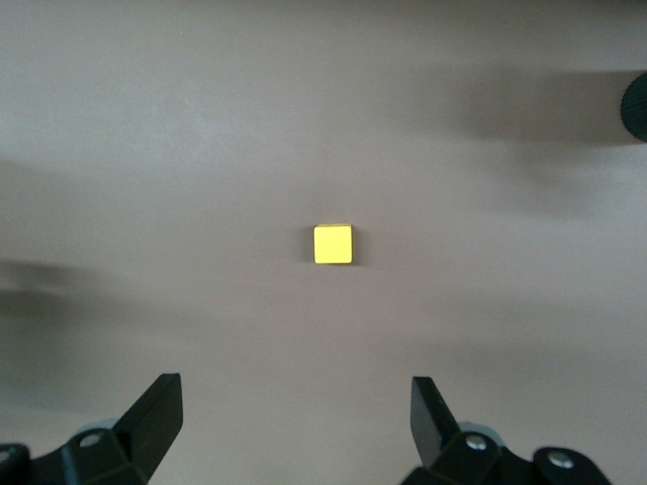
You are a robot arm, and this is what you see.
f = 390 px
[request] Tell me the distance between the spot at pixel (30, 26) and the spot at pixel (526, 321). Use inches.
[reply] approx 33.5 inches
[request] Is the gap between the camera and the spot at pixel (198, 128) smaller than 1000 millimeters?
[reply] Yes
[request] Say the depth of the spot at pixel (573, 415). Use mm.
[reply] Looks like 589 millimeters.
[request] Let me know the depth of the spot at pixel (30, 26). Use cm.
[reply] That's 57.3 centimeters.
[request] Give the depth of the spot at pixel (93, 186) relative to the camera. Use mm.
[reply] Its depth is about 599 millimeters.
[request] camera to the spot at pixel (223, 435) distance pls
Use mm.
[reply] I'd estimate 640 millimeters.
